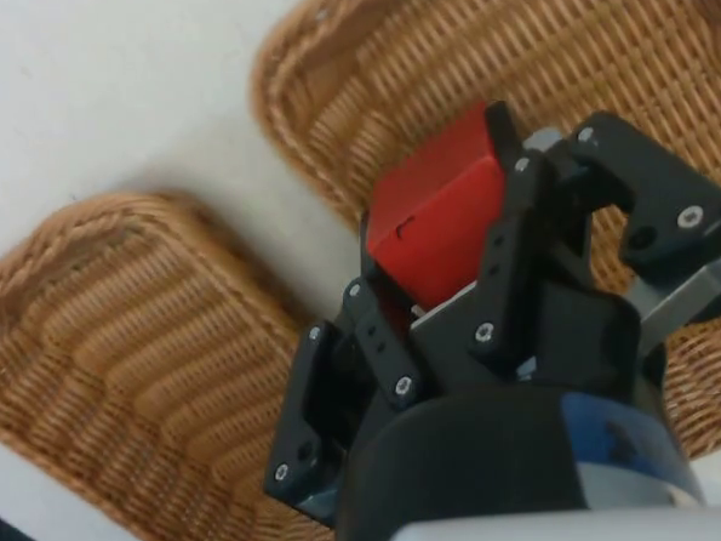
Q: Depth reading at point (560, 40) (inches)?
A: It's 12.2in away.
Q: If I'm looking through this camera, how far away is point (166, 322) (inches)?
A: I'd estimate 16.9in.
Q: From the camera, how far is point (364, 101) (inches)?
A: Point (364, 101) sits about 12.9in away.
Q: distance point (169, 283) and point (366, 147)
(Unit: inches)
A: 6.1in
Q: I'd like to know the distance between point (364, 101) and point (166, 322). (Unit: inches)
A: Best guess: 7.3in.
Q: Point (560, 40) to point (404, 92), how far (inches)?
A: It's about 2.7in.
